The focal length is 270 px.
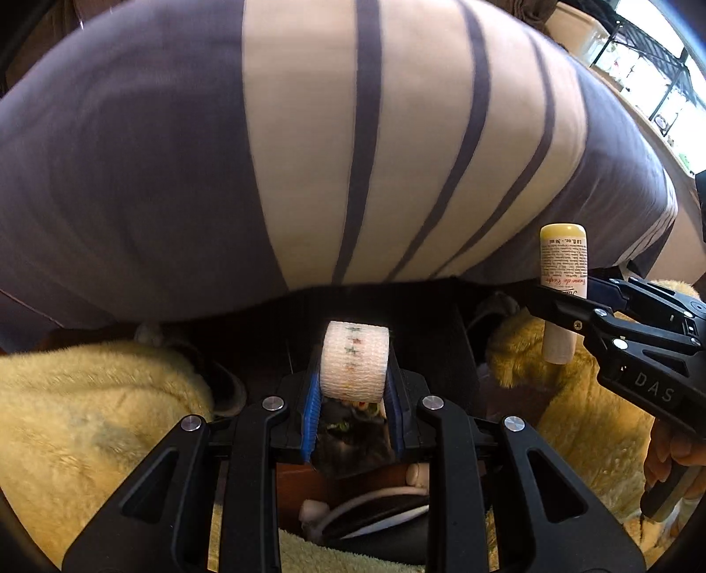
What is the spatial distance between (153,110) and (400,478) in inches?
20.98

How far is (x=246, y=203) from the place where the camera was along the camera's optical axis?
0.116 m

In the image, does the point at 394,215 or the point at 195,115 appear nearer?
the point at 195,115

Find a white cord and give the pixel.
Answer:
[368,494]

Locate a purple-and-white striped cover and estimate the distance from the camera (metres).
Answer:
(177,154), 0.084 metres

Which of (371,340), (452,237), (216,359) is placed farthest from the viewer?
(216,359)

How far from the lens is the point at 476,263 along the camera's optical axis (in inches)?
10.50

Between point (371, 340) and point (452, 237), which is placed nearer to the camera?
point (371, 340)

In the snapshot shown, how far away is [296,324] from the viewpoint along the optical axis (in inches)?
10.14

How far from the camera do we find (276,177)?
10.8 cm

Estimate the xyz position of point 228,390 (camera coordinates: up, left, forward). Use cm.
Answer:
(-17.7, 20.7, 39.4)

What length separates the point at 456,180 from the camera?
0.133 m

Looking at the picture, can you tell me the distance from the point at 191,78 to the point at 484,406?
0.349 m

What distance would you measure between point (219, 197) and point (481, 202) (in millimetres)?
150

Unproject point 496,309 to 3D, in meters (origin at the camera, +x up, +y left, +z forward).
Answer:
(-0.051, -0.293, 0.503)

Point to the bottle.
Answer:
(563, 281)

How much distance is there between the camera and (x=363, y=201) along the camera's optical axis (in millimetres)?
135

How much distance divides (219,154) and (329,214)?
0.212 feet

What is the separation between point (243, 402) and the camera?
40.7 centimetres

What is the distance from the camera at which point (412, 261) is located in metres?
0.226
